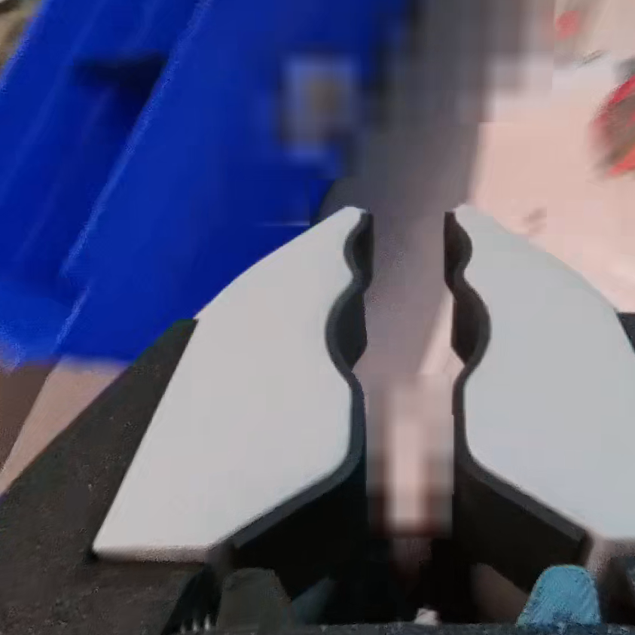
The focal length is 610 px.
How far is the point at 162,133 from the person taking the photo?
239 millimetres

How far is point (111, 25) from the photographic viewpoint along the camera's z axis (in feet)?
1.340

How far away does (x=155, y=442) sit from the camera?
81mm

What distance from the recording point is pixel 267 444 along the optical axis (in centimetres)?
7.8

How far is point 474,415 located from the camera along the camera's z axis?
78 mm
